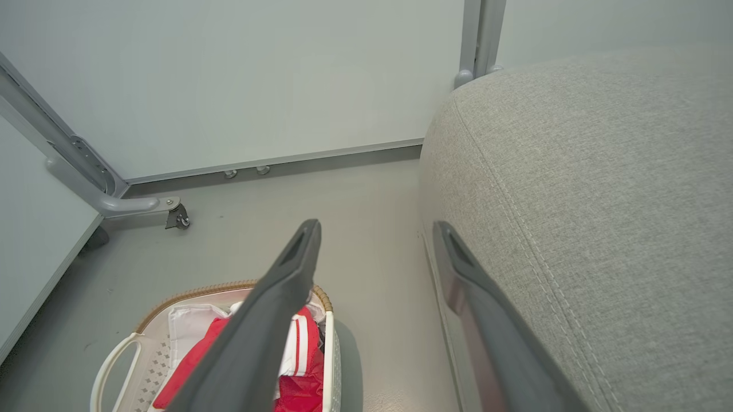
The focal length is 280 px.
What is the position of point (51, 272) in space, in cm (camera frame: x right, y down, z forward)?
(-67.1, 14.4, 56.7)

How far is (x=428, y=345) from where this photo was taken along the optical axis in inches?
18.09

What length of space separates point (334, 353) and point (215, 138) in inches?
24.21

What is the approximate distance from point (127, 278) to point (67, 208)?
20.9cm

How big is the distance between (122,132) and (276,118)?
39.1 cm

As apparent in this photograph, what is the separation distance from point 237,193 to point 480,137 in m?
0.703

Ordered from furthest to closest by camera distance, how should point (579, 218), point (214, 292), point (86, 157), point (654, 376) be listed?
point (86, 157)
point (214, 292)
point (579, 218)
point (654, 376)

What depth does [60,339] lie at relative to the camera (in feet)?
1.848

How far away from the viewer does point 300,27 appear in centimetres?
53.4

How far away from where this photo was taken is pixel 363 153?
2.729ft

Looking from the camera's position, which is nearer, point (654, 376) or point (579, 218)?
point (654, 376)

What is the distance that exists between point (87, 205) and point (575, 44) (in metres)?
1.168

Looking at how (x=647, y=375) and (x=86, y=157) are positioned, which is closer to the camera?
(x=647, y=375)

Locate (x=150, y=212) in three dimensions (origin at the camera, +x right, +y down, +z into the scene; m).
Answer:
(-0.539, 0.018, 0.693)

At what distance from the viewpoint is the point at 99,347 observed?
0.540 metres

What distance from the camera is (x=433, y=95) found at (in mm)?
641

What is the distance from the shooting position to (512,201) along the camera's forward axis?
0.739ft

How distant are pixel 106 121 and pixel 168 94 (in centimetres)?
19.2

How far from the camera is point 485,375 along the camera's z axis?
0.210 ft

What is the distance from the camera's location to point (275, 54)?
56.7cm

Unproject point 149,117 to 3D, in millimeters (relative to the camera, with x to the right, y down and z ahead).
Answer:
(-513, -210, 653)

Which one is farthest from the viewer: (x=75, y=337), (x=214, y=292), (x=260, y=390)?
(x=75, y=337)

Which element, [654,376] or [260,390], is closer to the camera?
[260,390]
